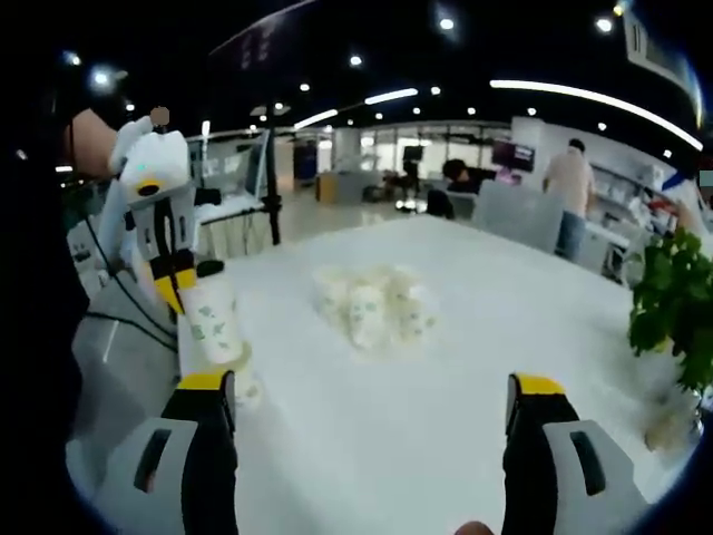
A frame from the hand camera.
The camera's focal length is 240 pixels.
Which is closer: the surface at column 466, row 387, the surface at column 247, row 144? the surface at column 466, row 387
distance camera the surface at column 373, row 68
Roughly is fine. 296 centimetres
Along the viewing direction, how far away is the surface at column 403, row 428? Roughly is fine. 23 centimetres
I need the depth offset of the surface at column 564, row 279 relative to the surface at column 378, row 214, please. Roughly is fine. -396 centimetres
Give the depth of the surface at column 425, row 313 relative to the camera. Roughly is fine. 35 centimetres
